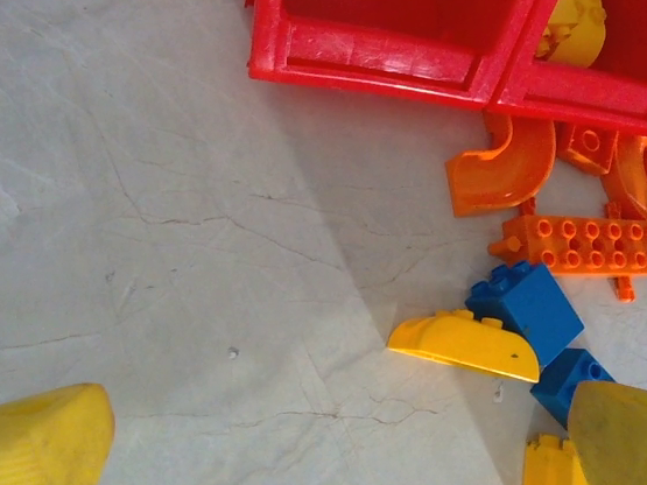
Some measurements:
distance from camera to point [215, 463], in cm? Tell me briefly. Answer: The camera sees point [215, 463] at a depth of 19.1 cm.
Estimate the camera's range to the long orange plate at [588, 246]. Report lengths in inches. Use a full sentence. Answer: Seen from the camera, the long orange plate at [588, 246] lies at a depth of 9.6 in.
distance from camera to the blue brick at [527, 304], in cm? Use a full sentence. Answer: Along the camera's viewing axis, the blue brick at [527, 304] is 21.1 cm out.
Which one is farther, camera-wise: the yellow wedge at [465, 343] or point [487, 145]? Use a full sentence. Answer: Of the yellow wedge at [465, 343] and point [487, 145], the one farther from the camera is point [487, 145].
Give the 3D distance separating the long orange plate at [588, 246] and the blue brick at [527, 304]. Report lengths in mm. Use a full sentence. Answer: The direct distance between the long orange plate at [588, 246] and the blue brick at [527, 304] works out to 64 mm.
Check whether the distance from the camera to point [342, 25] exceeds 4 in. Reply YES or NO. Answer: YES
